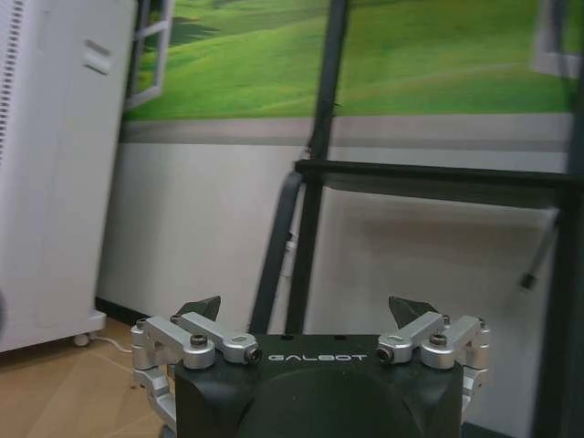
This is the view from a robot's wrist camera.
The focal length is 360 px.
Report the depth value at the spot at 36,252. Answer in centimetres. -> 89.9 centimetres
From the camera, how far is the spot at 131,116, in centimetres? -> 139.5 centimetres
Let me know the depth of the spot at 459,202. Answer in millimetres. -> 767 millimetres
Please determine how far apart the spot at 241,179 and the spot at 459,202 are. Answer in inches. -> 25.2 inches
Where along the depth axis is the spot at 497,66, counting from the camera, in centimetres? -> 81.0 centimetres
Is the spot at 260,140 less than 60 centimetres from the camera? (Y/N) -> N
